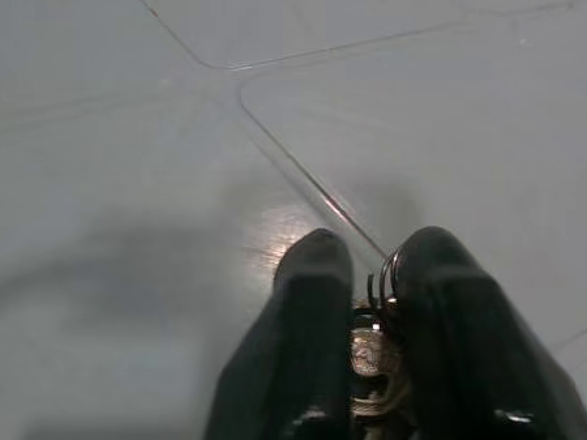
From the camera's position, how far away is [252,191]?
0.13 m

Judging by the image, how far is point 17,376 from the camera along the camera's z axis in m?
0.10

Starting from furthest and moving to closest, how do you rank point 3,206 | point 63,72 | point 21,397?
point 63,72 > point 3,206 > point 21,397

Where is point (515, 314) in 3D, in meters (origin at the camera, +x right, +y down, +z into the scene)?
(0.030, 0.013, 0.071)

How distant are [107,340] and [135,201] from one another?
0.113 ft

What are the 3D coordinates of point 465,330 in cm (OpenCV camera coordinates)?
(2.2, 1.4, 6.7)

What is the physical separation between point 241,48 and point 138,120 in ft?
0.15

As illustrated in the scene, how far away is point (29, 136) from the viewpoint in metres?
0.13

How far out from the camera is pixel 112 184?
0.13 meters

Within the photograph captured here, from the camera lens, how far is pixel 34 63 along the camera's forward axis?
0.491ft

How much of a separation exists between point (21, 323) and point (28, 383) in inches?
0.49

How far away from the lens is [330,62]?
17.2 cm

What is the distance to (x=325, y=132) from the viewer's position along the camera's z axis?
0.15 meters

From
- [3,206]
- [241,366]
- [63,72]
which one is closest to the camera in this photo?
[241,366]

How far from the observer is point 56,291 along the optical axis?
0.11 m

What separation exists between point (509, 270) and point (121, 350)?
3.55 inches

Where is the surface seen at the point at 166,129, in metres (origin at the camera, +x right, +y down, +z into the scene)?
(-0.034, -0.024, 0.143)

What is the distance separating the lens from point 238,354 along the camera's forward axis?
0.255 ft

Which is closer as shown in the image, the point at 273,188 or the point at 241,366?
the point at 241,366

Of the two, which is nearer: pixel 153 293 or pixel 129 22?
pixel 153 293

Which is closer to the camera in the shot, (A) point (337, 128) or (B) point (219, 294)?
(B) point (219, 294)

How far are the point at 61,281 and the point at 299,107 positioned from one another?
80mm
